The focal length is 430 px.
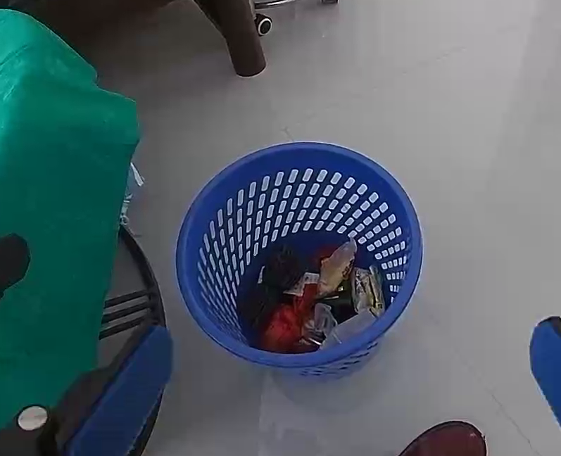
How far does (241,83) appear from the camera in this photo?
0.925 metres

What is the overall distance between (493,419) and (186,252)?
471mm

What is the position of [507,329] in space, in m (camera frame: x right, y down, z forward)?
(0.339, 0.160, 0.582)

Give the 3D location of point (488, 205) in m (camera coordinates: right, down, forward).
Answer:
(0.358, -0.038, 0.691)

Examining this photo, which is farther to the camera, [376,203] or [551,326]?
[376,203]

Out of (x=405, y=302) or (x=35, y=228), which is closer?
(x=35, y=228)

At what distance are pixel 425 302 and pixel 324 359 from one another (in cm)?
31.3

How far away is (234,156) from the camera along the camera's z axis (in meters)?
0.820

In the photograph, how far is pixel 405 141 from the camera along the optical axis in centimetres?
78.3

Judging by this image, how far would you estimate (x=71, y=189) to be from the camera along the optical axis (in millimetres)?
321

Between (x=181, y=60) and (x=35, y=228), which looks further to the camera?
(x=181, y=60)

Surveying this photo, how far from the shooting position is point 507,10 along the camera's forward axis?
38.38 inches

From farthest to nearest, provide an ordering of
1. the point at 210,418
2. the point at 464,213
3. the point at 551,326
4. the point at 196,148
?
the point at 196,148 → the point at 464,213 → the point at 210,418 → the point at 551,326

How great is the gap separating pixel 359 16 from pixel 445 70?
0.942 ft

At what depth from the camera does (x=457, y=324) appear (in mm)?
601

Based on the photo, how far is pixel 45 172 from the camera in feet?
0.977

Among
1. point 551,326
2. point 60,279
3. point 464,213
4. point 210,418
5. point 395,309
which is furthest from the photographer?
point 464,213

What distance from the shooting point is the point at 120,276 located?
71.6 centimetres

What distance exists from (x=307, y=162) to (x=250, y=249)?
16.1cm

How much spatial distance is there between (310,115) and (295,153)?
0.383 metres

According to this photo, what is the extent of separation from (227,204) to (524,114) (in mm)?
663

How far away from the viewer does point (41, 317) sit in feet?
1.003

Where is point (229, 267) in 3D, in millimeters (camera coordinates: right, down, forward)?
(-66, 51, 562)
